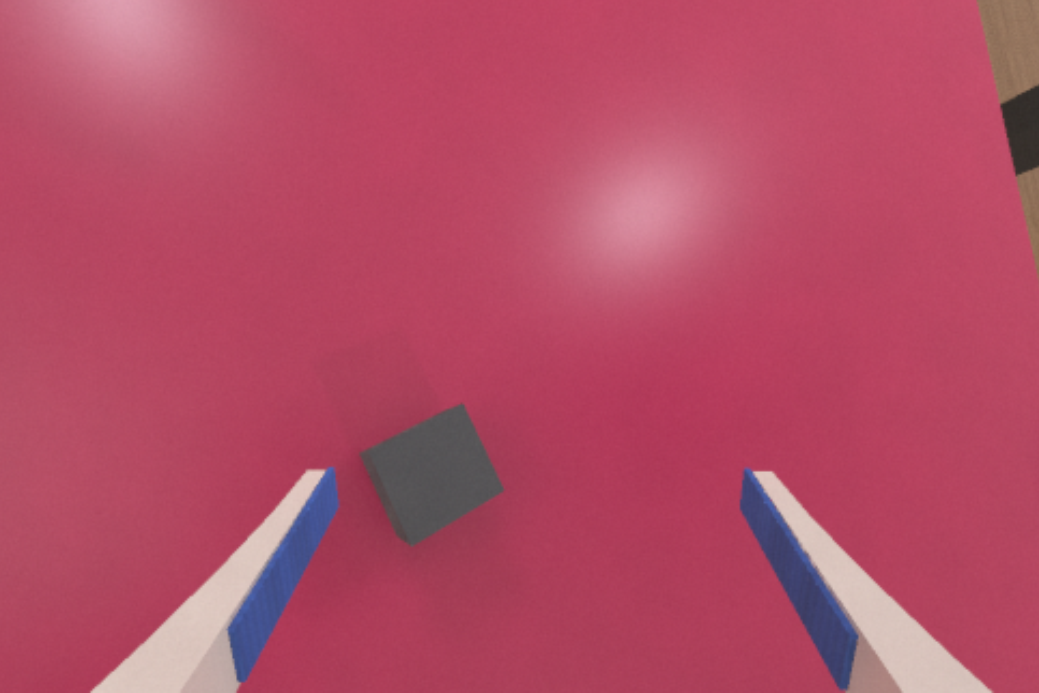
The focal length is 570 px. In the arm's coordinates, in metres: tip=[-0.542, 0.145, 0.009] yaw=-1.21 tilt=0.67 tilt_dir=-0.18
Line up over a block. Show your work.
Block: at (431, 474)
Spot straight below the gripper: (444, 479)
Error right in the picture ≈ -0.005 m
Error up in the picture ≈ 0.002 m
Picture right, in the arm's axes = (cos(yaw), sin(yaw)) = (cos(-1.21), sin(-1.21)) = (0.353, -0.936)
Picture up, in the arm's axes = (-sin(yaw), cos(yaw)) = (0.936, 0.353)
Move = error right * picture right + error up * picture up = -0.005 * (0.353, -0.936) + 0.002 * (0.936, 0.353) = (0.000, 0.005) m
Target = tip + move = (-0.542, 0.145) + (0.000, 0.005) = (-0.542, 0.150) m
Length of the move = sqrt(0.000^2 + 0.005^2) = 0.005 m
Already lined up (within 0.02 m)? 0.005 < 0.02, so yes
